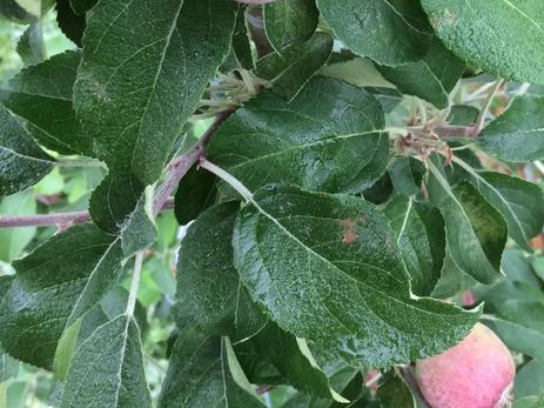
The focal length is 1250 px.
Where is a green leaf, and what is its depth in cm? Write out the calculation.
Pixel: (338, 278)
Edge pixels: (242, 212), (444, 348)
Span in the image = √((444 − 242)² + (348 − 212)²) = 244 px
Real span ≈ 6.8 cm
Distance from the camera = focal length × real span ÷ span in the image = 1250 × 6.8 ÷ 244 = 34.8 cm
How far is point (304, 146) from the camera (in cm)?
38.2
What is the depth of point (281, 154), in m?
0.377
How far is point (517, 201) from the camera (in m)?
0.463
